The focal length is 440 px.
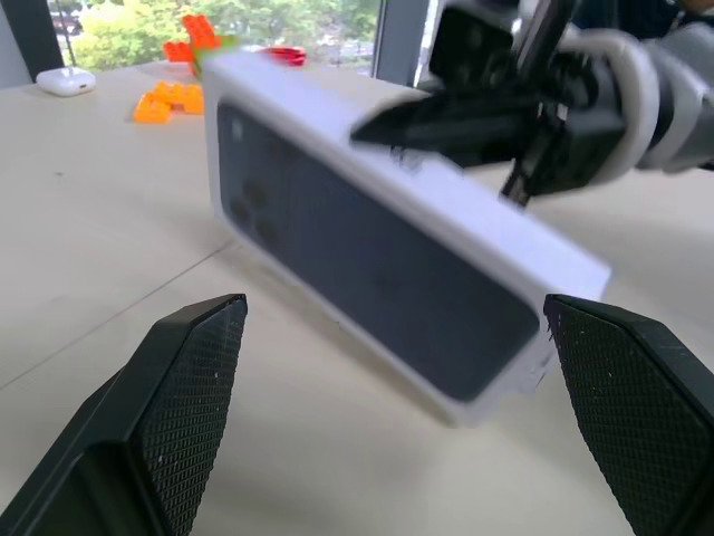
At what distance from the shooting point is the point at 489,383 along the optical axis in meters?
0.177

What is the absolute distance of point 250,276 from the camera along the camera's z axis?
28.2cm

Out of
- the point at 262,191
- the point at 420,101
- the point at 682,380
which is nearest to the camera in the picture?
the point at 682,380

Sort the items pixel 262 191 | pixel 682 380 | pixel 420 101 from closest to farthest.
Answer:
pixel 682 380, pixel 420 101, pixel 262 191

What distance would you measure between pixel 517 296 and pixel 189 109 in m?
0.433

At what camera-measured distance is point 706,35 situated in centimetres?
21.2

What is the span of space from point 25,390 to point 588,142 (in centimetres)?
26.8

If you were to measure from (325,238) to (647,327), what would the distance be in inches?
5.54

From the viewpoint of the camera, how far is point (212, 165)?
0.749 ft

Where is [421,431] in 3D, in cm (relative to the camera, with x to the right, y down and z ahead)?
(3.1, 7.7, 20.9)

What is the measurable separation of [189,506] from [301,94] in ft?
0.520

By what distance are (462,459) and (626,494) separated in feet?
0.452

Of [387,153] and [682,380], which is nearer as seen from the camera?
[682,380]

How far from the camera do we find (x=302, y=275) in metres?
0.226

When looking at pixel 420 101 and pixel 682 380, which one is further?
pixel 420 101

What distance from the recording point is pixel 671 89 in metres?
0.184

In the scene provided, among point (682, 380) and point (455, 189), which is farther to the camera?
point (455, 189)

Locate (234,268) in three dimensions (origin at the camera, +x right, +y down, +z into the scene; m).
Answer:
(-0.080, -0.001, 0.286)

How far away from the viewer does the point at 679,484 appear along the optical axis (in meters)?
0.060

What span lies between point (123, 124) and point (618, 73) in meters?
0.431

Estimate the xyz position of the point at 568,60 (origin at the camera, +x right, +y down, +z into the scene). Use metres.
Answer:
(0.083, -0.082, 0.170)

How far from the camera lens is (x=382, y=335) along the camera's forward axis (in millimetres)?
208

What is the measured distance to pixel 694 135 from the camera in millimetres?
193
